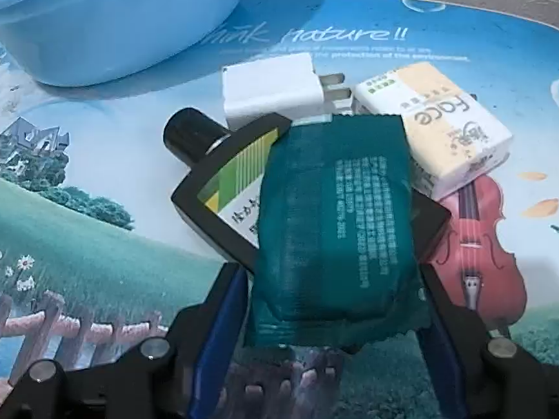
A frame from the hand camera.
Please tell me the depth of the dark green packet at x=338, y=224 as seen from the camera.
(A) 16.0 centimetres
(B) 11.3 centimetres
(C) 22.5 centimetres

B

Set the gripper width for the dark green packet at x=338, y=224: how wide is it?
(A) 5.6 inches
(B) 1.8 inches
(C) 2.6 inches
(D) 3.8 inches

B

